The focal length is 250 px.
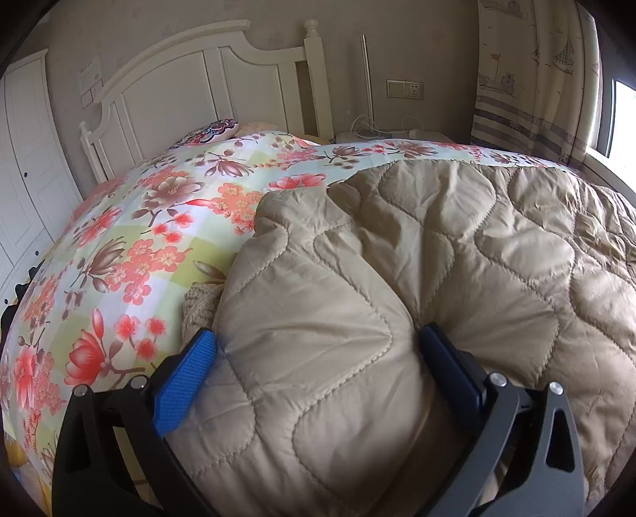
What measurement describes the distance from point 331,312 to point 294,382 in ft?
0.102

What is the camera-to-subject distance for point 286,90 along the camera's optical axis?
0.847 m

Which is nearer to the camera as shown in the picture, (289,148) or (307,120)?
(289,148)

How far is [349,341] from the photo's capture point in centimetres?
9.0

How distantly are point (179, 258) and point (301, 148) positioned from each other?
0.314 metres

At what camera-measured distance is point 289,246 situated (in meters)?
0.120

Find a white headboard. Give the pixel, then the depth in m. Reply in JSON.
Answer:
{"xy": [179, 80], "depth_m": 0.767}

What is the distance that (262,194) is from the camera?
0.287 metres

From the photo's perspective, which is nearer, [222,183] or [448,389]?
[448,389]

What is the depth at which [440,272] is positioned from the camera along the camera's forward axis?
102 millimetres

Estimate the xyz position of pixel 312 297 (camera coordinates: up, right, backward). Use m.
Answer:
(-0.015, -0.002, -0.101)

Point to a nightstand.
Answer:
(400, 135)

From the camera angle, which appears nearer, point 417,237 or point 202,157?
point 417,237

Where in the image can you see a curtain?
(528, 80)

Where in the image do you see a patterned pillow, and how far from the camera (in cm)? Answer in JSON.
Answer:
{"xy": [214, 129], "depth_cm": 73.9}

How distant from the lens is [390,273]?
110 millimetres

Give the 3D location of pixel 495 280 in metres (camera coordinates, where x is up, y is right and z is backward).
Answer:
(-0.008, 0.079, -0.088)

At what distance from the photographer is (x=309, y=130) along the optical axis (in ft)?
3.194

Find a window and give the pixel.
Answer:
[624, 119]

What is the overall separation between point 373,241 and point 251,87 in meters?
1.068

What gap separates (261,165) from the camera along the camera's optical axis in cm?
33.4

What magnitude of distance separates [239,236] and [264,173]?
0.439 feet

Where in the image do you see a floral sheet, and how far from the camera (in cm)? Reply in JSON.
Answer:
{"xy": [139, 238], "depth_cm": 19.0}
